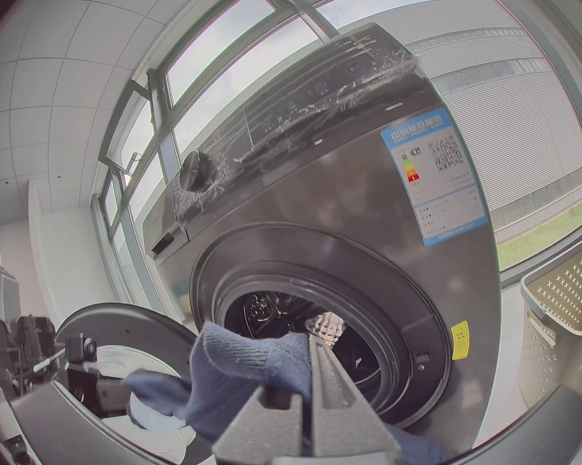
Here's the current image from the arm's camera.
Prompt: So how far is the spot at column 408, row 159 from the spot at column 391, row 87, in cm? Roughly is fine.
Response: 7

Prompt: What's the depth to the spot at column 282, row 211, in cm? Roughly is fine.
Response: 20

Prompt: How much is the distance from the spot at column 285, row 76 to the spot at column 263, row 188, in cm? Roughly is fine.
Response: 14

Prompt: How far away does the spot at column 453, row 171 sit from the point where this was shot, in cm? Roughly is fine.
Response: 12

Prompt: The spot at column 167, row 233 is how far from the spot at column 282, row 211, in cm? Roughly is fine.
Response: 26

Prompt: Is the spot at column 391, row 87 set back farther from the camera than the spot at column 285, row 76? True or false?
Response: false

Prompt: Let me know the depth of the spot at column 263, row 188. Answer in cm. Roughly is fine.
Response: 21

Prompt: I want to know how far the spot at column 167, row 233 is from the camera. Answer in cm. Roughly is fine.
Response: 32

